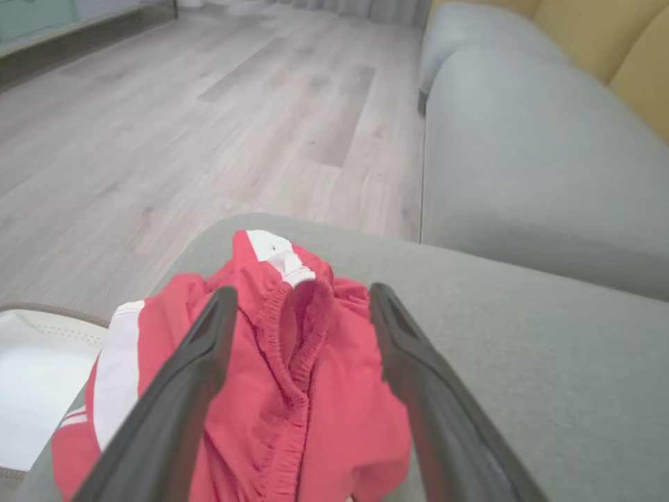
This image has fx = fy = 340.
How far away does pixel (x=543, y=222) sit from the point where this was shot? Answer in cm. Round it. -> Around 59 centimeters.
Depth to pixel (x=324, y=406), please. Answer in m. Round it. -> Maybe 0.22 meters.
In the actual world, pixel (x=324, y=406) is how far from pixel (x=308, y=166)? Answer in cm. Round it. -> Around 110 centimeters, point to point.
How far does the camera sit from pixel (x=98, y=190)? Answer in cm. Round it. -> Around 97 centimeters.
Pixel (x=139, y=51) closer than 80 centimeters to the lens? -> No.
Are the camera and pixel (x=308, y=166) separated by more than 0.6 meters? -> Yes.
